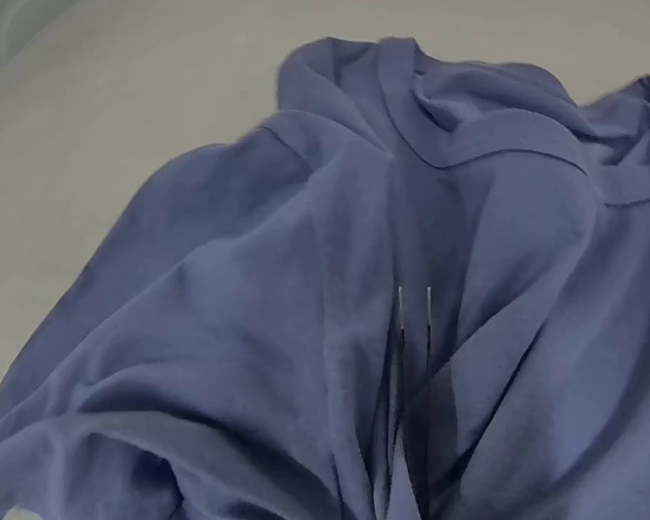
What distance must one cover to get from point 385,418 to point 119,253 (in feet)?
0.415

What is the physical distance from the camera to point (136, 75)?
0.866 ft

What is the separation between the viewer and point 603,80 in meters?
0.193

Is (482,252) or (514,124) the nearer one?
(482,252)

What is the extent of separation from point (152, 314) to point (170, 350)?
0.049 ft

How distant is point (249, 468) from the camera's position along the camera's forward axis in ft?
0.350

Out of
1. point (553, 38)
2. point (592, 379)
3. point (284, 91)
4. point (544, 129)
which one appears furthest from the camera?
point (553, 38)

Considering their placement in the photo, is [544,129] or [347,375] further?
[544,129]

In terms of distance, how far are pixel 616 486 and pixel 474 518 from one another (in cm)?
4.7

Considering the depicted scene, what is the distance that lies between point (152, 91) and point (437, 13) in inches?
7.51

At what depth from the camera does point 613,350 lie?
109 mm

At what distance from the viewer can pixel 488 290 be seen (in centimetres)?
12.3

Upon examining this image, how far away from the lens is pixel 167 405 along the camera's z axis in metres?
0.119

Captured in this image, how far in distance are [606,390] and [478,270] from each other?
0.192 ft

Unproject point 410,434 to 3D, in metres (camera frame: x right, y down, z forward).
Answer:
(0.024, 0.051, 0.108)

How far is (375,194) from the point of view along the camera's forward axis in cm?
13.7

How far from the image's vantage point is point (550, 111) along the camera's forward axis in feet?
0.536

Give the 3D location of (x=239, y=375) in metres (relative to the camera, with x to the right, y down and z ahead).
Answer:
(-0.027, 0.034, 0.121)

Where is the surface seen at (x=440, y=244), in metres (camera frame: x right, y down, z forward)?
(0.040, -0.006, 0.139)

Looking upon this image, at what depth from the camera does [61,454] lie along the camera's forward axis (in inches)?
4.35

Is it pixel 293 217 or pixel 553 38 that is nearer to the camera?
pixel 293 217

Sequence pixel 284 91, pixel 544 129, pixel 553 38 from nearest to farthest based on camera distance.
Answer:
pixel 544 129 < pixel 284 91 < pixel 553 38

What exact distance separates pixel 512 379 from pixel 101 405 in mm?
136
